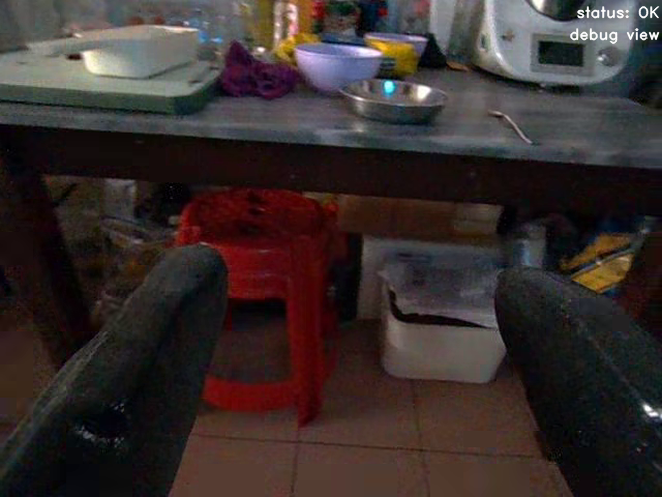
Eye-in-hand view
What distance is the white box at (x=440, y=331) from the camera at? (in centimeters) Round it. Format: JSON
{"value_cm": 99}
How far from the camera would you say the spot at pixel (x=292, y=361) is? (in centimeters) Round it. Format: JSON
{"value_cm": 89}
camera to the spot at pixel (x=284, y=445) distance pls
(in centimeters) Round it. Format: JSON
{"value_cm": 93}
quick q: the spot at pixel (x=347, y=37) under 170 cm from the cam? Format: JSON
{"value": true}
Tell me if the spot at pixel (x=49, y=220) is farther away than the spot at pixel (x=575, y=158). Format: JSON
{"value": true}
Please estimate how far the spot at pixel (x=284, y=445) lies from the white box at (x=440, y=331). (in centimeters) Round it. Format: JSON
{"value_cm": 44}
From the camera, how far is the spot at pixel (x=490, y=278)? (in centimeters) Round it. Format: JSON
{"value_cm": 104}
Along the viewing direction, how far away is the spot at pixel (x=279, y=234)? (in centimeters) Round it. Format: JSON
{"value_cm": 81}
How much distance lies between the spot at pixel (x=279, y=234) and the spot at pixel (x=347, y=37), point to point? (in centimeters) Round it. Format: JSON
{"value_cm": 40}
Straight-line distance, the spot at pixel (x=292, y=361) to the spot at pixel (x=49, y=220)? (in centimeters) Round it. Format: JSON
{"value_cm": 52}
